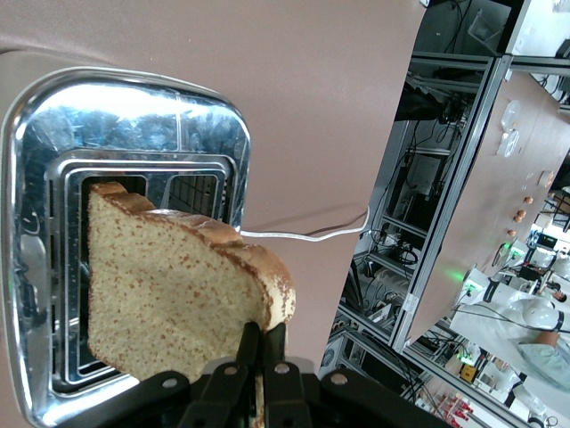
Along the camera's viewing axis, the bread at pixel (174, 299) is 17.4 centimeters out.
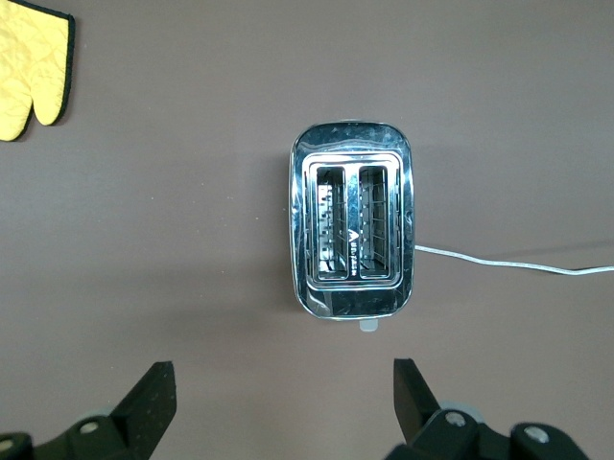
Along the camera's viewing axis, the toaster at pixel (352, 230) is 46.4 centimeters out.
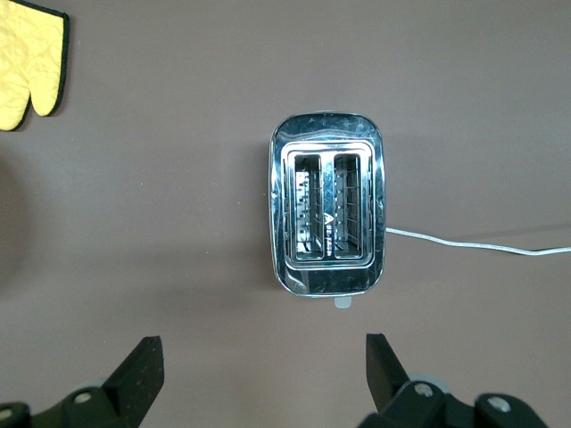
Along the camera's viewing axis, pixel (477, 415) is 9.6 centimeters out.
